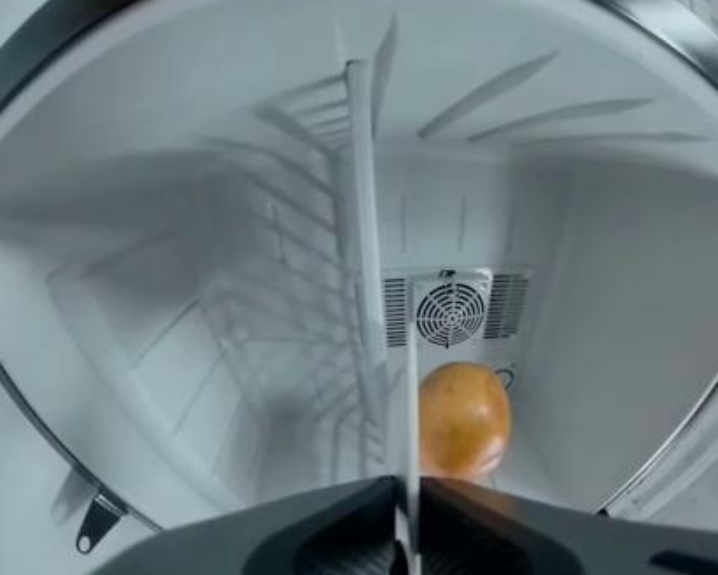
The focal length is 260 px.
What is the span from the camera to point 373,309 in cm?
10.0

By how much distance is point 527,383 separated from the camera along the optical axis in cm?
31.2

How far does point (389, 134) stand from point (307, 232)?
4.62 inches

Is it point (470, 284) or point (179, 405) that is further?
point (470, 284)

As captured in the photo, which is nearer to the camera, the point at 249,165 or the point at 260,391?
the point at 249,165

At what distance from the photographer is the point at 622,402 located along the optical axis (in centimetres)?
15.3

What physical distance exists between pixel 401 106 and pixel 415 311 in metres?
0.21

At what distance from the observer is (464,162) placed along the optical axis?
23.2cm

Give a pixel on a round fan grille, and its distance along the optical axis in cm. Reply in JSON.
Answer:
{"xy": [452, 312], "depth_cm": 28.7}

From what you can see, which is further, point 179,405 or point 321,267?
point 321,267

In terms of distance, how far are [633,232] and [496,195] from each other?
5.23 inches

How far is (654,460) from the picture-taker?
4.21 inches

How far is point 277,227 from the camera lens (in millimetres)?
262

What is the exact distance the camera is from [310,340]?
0.31 metres

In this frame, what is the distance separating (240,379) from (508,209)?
0.35 m

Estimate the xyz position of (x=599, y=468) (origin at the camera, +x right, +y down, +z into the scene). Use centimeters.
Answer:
(25.0, 18.2, 16.0)

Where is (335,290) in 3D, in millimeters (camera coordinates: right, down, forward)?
(-25, 2, 286)

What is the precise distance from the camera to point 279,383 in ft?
1.10
